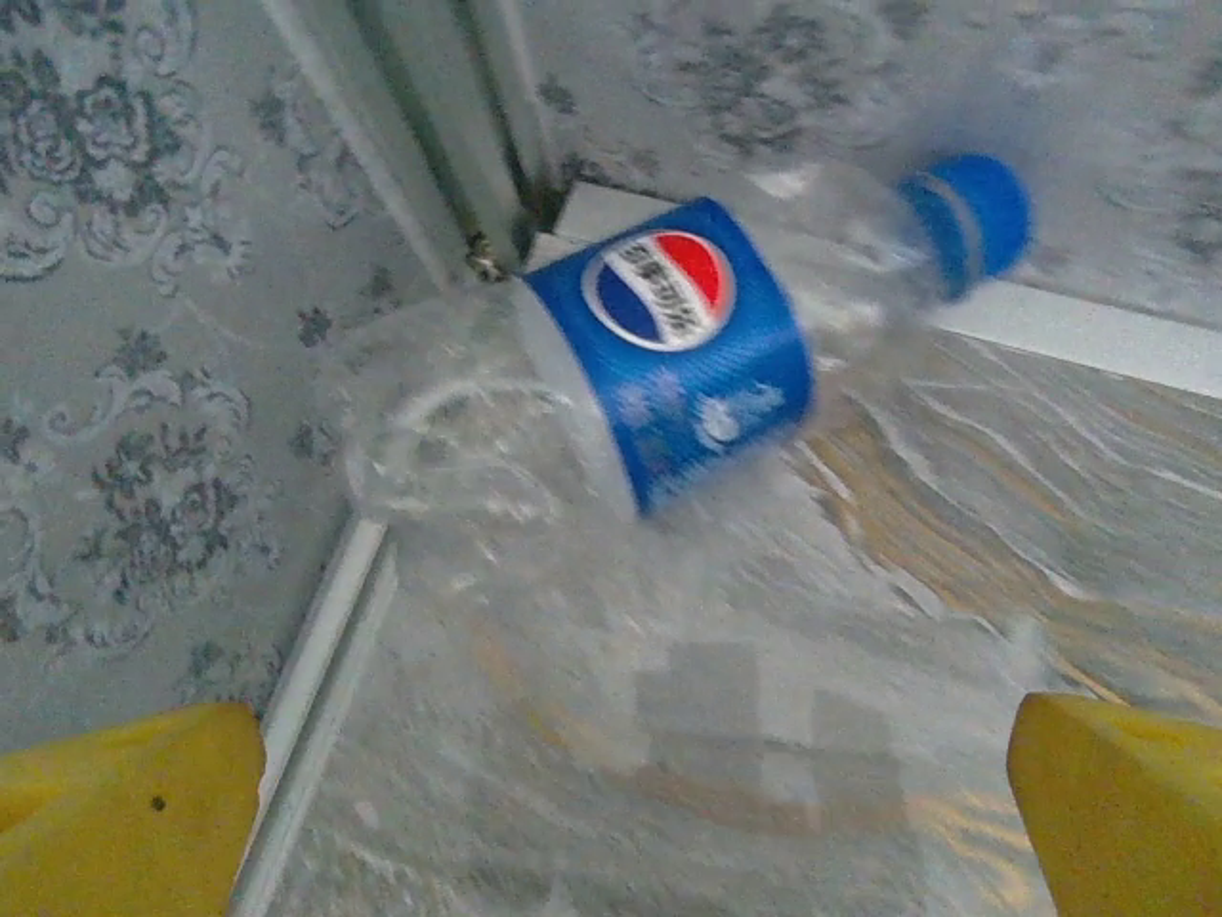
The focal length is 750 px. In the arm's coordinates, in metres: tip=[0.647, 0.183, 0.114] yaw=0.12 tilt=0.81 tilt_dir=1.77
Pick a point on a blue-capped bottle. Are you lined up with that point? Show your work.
Blue-capped bottle: at (676, 348)
Where the gripper would land if lowered vertically: (660, 740)
Offset right in the picture ≈ 0.006 m
Offset up in the picture ≈ 0.067 m
Picture right, in the arm's axes = (cos(yaw), sin(yaw)) = (cos(0.12), sin(0.12)) = (0.993, 0.120)
Picture up, in the arm's axes = (-sin(yaw), cos(yaw)) = (-0.120, 0.993)
Move = offset right × picture right + offset up × picture up = 0.006 × (0.993, 0.120) + 0.067 × (-0.120, 0.993) = (-0.002, 0.067) m
Target = tip + move = (0.647, 0.183) + (-0.002, 0.067) = (0.645, 0.250) m
Distance to move = √((-0.002)² + 0.067²) = 0.067 m
Lined up (within 0.02 m)? 0.067 ≥ 0.02, so no
